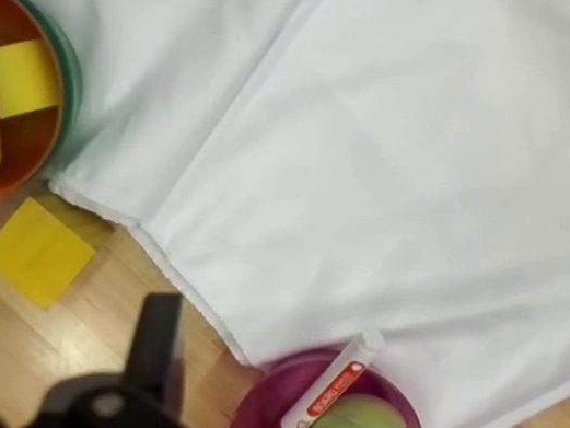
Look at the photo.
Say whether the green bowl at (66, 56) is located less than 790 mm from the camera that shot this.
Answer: yes
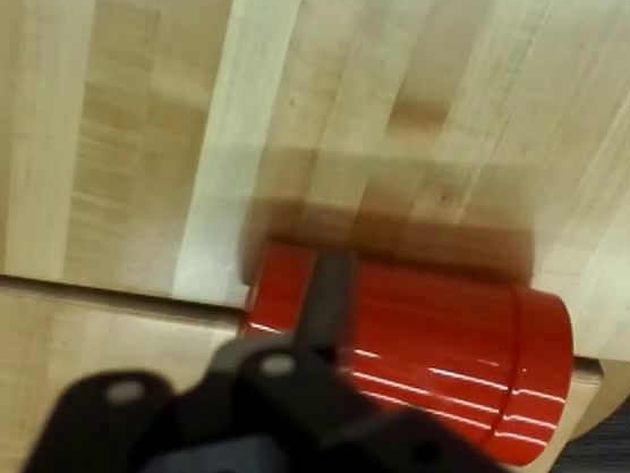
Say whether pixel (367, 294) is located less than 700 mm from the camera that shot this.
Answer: yes
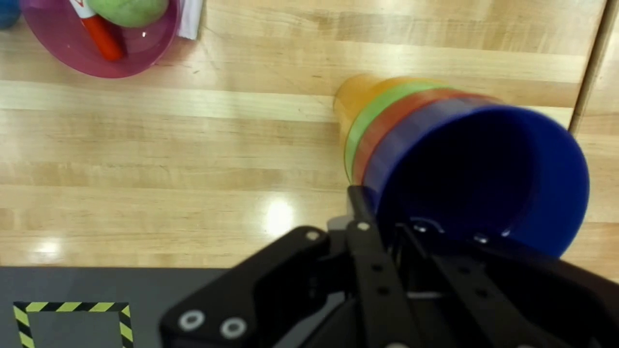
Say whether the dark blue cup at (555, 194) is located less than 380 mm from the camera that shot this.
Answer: yes
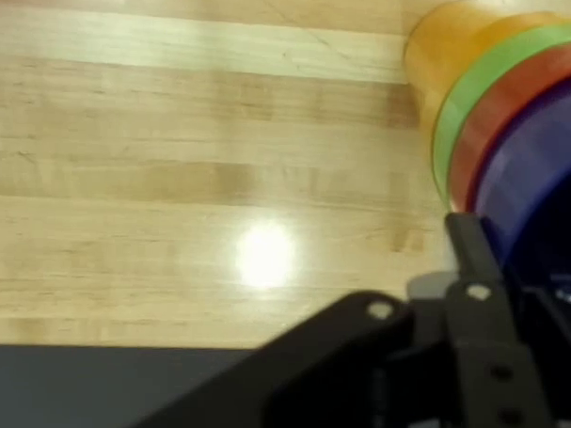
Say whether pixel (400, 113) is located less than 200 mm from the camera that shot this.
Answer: no
